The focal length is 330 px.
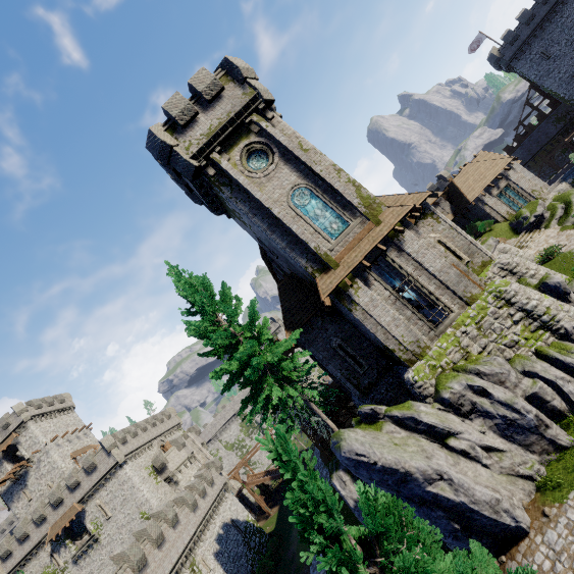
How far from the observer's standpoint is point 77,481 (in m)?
42.0

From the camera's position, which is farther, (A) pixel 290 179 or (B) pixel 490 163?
(B) pixel 490 163

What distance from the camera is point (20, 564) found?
41199 millimetres

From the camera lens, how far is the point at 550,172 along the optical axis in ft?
171

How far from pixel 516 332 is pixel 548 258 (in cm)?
1350

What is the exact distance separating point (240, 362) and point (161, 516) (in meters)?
23.8

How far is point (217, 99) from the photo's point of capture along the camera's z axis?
1968cm

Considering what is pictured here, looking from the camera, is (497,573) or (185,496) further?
(185,496)

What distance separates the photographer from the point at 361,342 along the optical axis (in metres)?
20.1

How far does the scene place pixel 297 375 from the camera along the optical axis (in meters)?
18.2

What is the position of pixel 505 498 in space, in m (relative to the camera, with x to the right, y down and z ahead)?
(8.05, 7.78, 12.19)

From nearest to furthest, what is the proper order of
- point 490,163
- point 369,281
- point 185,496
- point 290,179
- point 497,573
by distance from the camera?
point 497,573
point 369,281
point 290,179
point 185,496
point 490,163

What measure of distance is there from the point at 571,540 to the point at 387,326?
31.6ft

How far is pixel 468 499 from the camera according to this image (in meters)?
12.2

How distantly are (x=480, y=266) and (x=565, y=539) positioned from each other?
45.2 feet

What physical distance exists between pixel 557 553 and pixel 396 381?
9.26m

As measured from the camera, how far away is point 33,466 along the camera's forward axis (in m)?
48.8

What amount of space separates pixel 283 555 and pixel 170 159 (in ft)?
124

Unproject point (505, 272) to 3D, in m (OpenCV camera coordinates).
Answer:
(12.93, -0.87, 19.64)

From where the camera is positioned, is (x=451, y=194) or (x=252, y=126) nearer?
(x=252, y=126)

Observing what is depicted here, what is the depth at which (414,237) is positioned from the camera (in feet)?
58.0

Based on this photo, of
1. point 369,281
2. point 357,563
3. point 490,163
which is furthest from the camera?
point 490,163

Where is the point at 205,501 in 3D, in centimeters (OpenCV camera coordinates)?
(-909, 2379, 3605)
